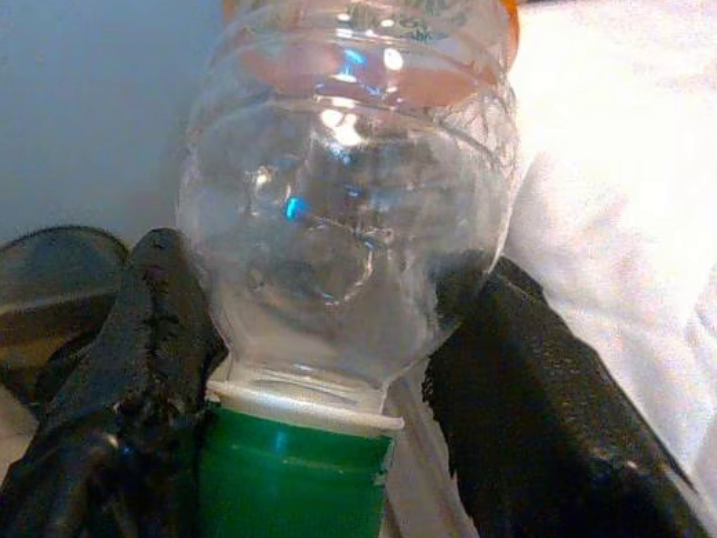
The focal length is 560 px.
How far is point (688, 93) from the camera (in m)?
0.370
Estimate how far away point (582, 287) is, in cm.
29.4
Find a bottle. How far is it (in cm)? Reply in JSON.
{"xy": [344, 206], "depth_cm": 7.0}
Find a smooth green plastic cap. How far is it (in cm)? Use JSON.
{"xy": [286, 491], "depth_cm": 6.5}
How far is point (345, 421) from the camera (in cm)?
6.7
